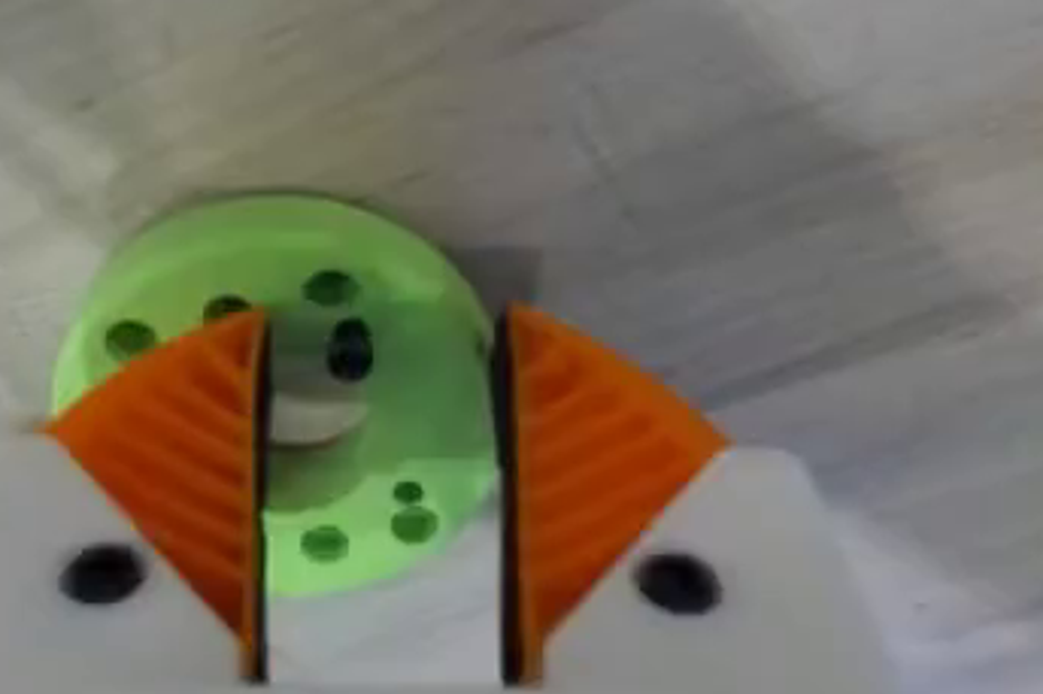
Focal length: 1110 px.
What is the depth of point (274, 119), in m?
0.20
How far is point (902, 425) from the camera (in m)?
0.24
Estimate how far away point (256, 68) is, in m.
0.20
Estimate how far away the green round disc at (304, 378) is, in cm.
21.7
